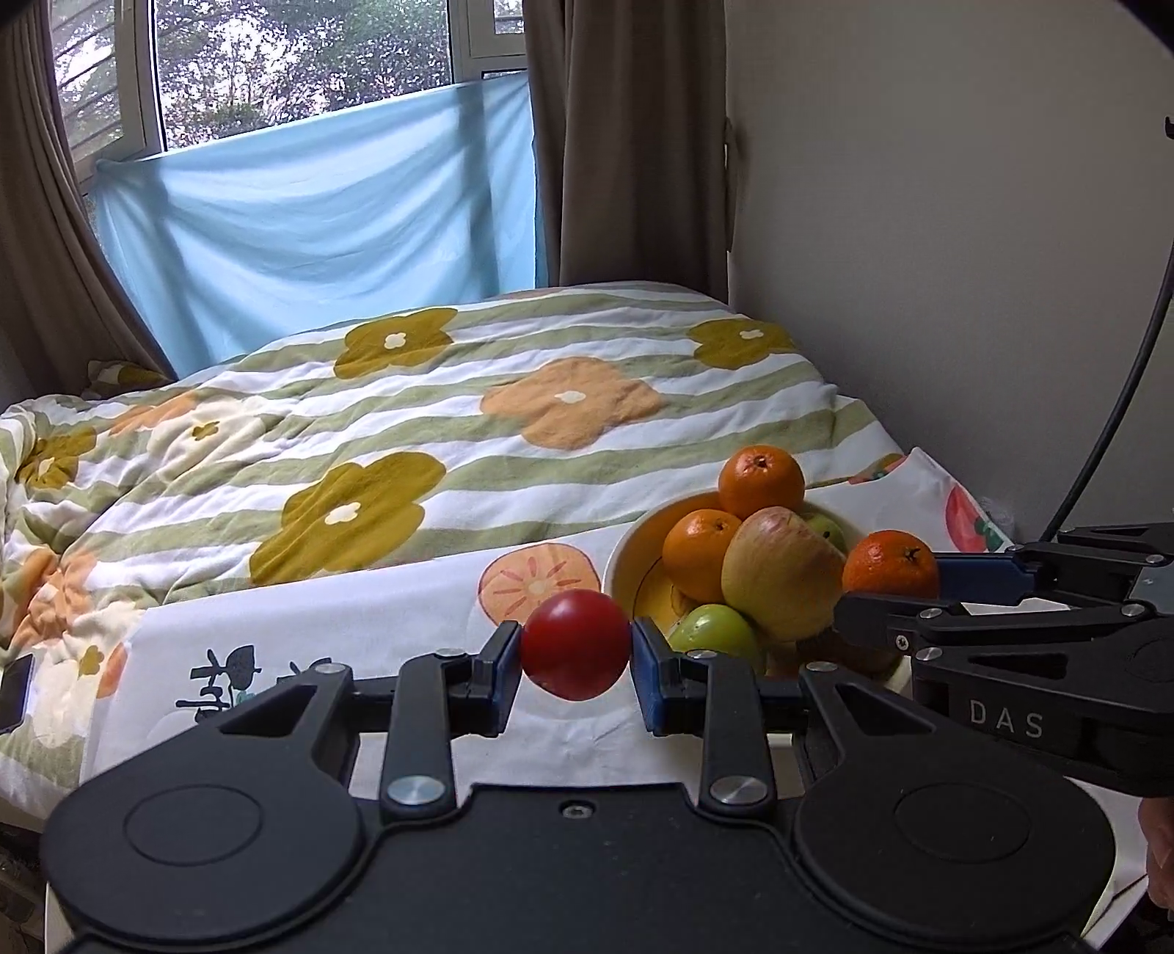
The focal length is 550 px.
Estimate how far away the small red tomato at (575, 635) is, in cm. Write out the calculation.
Actual size ≈ 3.0 cm
Endpoints: (575, 590), (575, 700)
Apparent size = 700 - 590 = 110 px
Distance from the camera = focal length * actual size / apparent size = 550 * 3.0 / 110 = 15.0 cm
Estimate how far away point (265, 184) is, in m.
1.11
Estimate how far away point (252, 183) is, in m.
1.10
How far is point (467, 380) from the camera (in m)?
0.97
